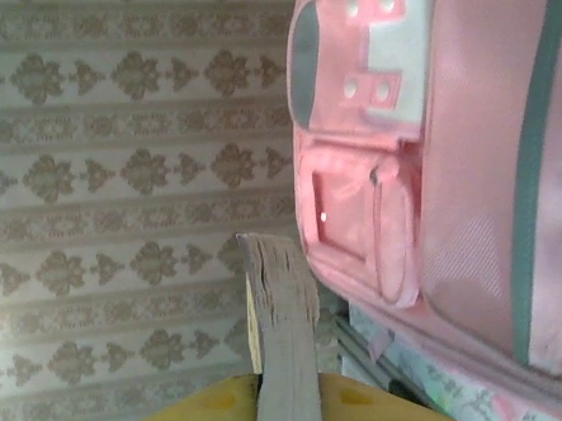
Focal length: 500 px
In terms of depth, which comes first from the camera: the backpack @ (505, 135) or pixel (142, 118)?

backpack @ (505, 135)

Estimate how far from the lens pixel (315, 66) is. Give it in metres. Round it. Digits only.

0.42

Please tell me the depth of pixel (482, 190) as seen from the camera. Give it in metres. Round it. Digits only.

0.27

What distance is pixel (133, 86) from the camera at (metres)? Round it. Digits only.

0.72

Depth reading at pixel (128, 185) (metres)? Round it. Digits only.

0.74

